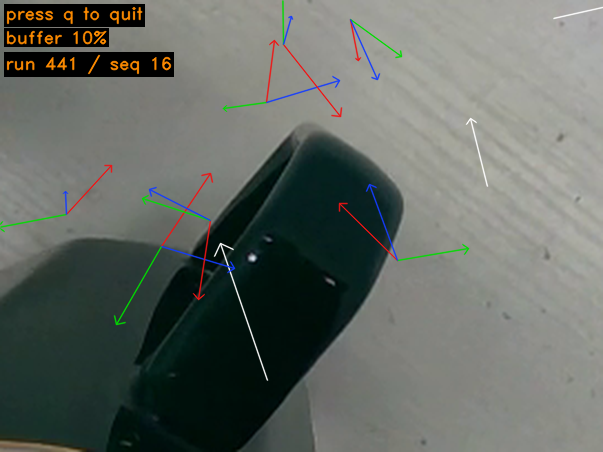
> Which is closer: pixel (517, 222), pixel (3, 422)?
pixel (3, 422)
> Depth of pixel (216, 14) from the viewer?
8.2 inches
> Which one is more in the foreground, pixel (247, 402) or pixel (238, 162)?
pixel (247, 402)
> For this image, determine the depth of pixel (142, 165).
8.4 inches
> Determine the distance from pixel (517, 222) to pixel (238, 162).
2.7 inches
